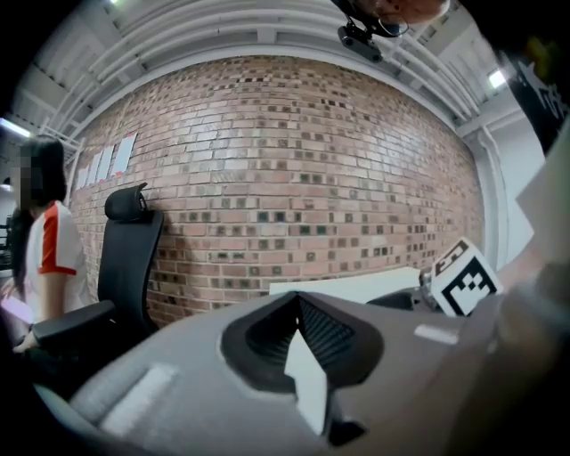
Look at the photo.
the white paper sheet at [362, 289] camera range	0.447 m.
